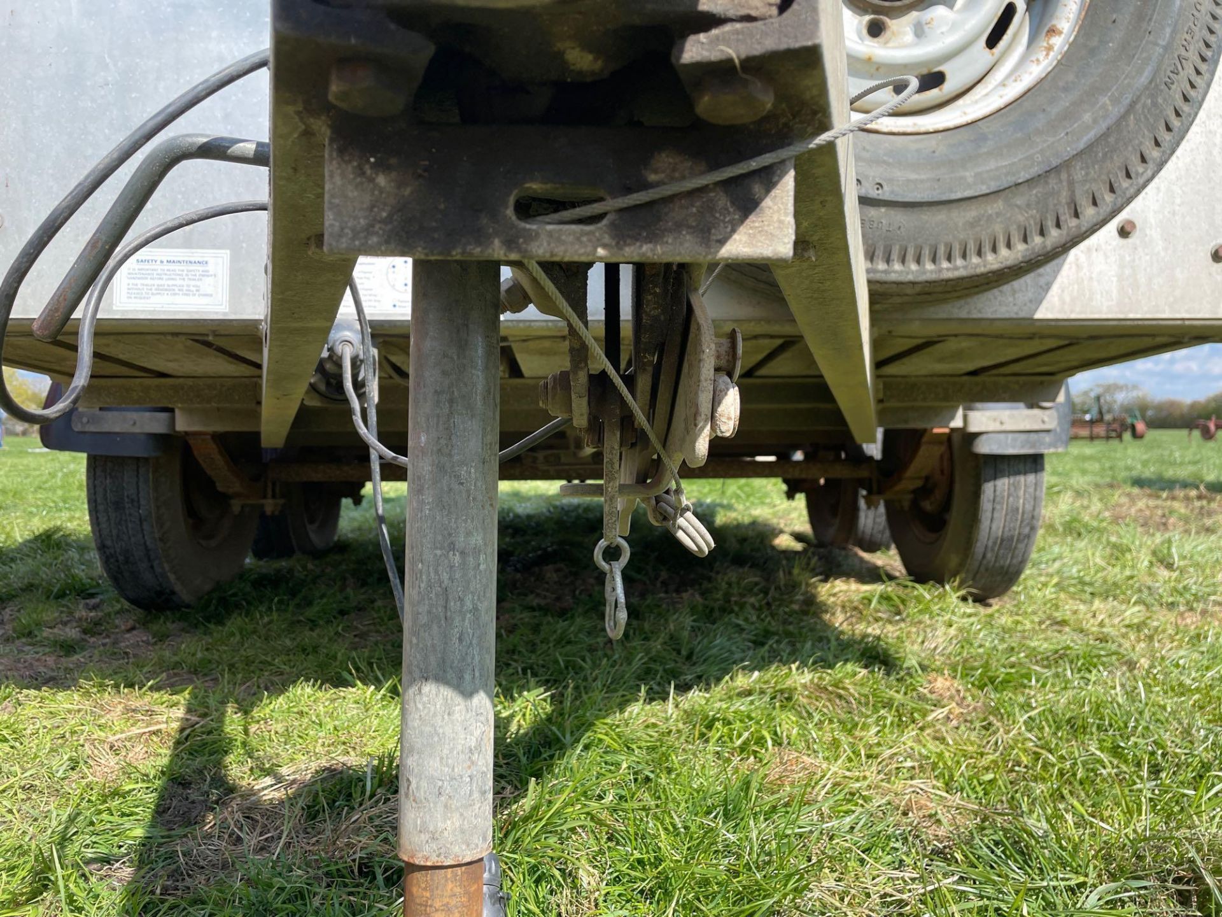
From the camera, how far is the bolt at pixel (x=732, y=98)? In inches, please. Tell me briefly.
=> It's about 17 inches away.
